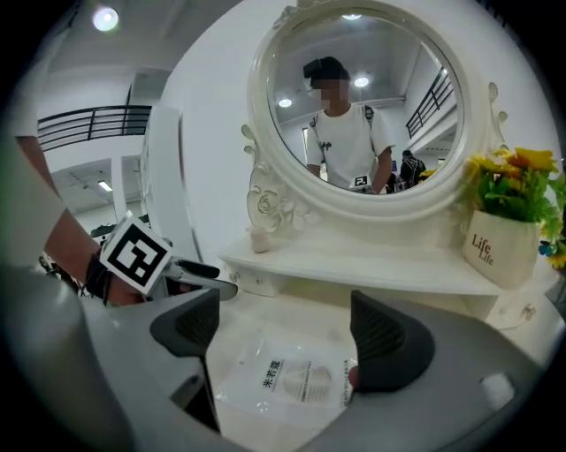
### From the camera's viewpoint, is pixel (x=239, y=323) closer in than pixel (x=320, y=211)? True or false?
True.

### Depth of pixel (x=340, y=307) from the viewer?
20.5cm.

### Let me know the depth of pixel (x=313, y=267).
19.5cm.

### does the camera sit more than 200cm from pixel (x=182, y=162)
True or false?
False.

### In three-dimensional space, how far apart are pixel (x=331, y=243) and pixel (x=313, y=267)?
10.3cm.

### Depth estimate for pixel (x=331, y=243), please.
27.7cm.

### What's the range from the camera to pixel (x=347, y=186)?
24.6cm.

